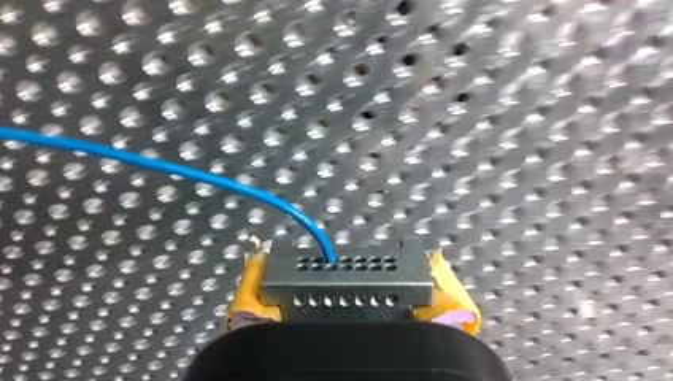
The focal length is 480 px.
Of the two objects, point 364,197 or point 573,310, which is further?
point 573,310

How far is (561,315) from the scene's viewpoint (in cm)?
25.9

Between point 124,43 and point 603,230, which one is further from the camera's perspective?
point 603,230

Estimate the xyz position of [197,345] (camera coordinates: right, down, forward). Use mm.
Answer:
(-86, 87, 294)

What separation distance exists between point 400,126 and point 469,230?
65mm

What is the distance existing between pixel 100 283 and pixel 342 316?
8.01 inches

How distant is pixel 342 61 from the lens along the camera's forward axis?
0.623 ft

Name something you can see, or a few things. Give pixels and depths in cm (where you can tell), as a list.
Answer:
- grey connector (346, 278): 11.6 cm
- perforated table (515, 119): 19.9 cm
- blue cable (159, 165)

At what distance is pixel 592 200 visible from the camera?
0.716ft

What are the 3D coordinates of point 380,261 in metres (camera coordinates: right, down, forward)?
(0.011, 0.015, 0.124)

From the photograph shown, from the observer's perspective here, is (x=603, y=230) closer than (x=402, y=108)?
No

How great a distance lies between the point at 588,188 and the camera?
8.46 inches

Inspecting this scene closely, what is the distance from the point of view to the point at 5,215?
0.246 m

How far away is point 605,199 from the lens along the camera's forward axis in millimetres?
218

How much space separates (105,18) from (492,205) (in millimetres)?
182

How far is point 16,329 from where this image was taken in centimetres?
29.6

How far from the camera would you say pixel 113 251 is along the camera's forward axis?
254mm

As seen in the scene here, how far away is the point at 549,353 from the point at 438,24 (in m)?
0.201
